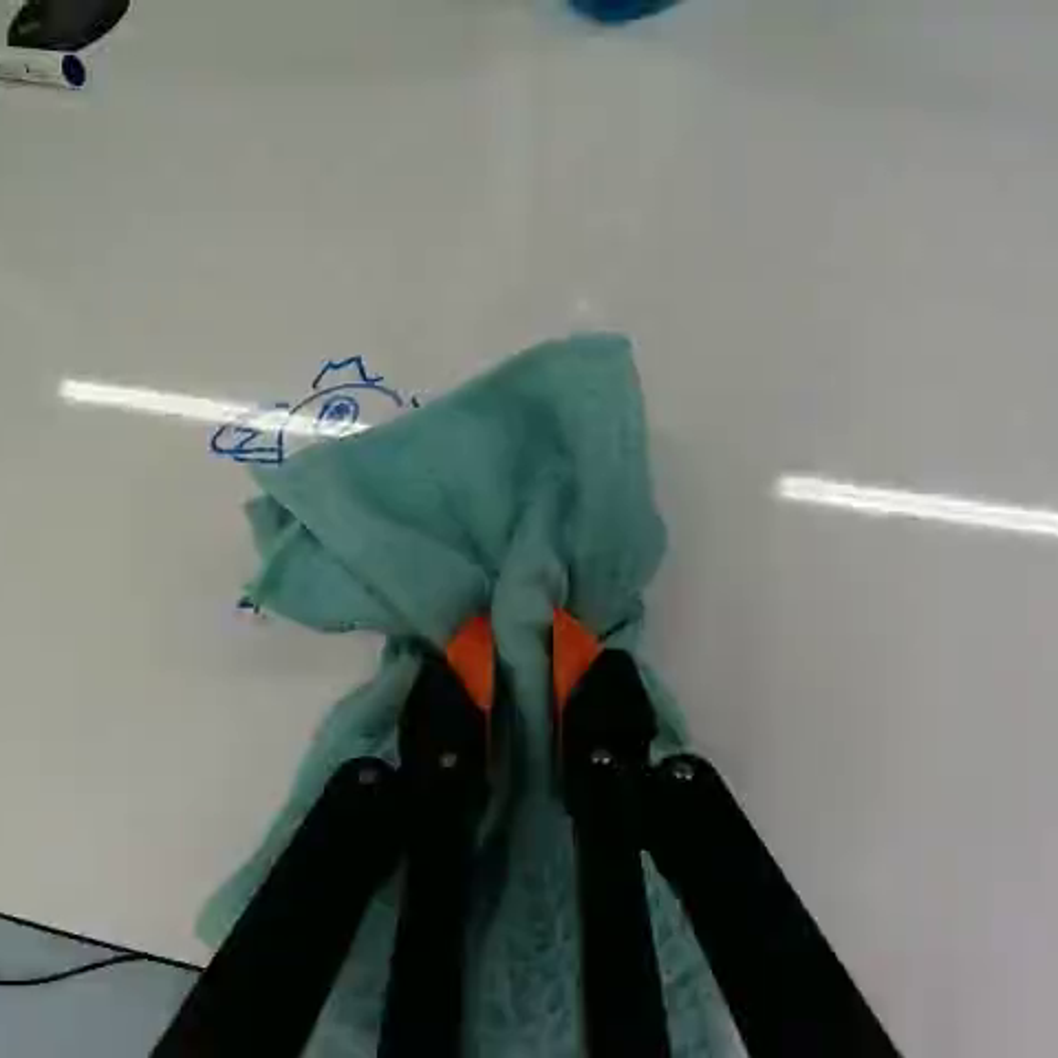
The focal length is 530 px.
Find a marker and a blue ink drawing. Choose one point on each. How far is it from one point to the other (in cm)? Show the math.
Marker: pixel (12, 65), depth: about 31.1 cm
Blue ink drawing: pixel (347, 402), depth: about 24.3 cm
Difference across the image: about 33.5 cm
Depth difference = 31.1 - 24.3 = 6.8 cm
Straight-line distance = sqrt(difference across the image^2 + depth difference^2) = sqrt(33.5^2 + 6.8^2) = 34.2 cm
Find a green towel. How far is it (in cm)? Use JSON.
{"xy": [503, 497], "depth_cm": 17.9}
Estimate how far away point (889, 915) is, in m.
0.174
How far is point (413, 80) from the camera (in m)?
0.295
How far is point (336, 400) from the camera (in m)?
0.244
